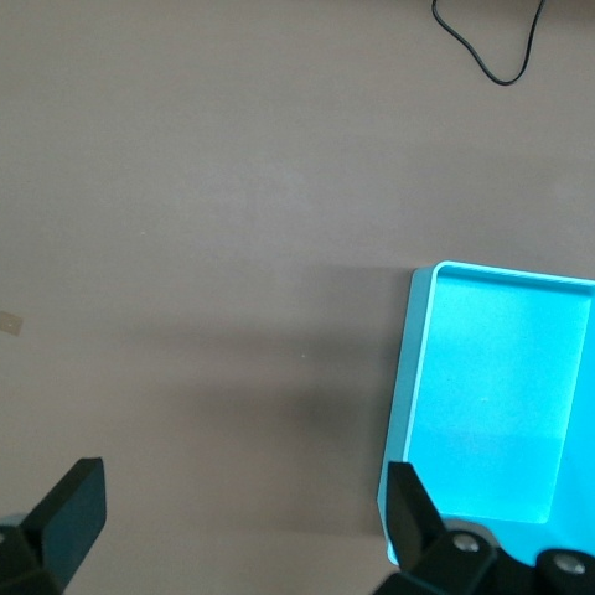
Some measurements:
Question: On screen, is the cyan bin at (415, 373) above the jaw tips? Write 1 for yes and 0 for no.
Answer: 1

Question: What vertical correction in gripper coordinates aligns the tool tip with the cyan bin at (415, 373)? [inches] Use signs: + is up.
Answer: -2.0

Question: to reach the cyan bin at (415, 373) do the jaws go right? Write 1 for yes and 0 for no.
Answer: 1

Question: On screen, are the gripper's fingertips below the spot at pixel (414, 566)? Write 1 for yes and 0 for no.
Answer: 0

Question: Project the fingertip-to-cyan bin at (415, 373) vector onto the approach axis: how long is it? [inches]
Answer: 12.3

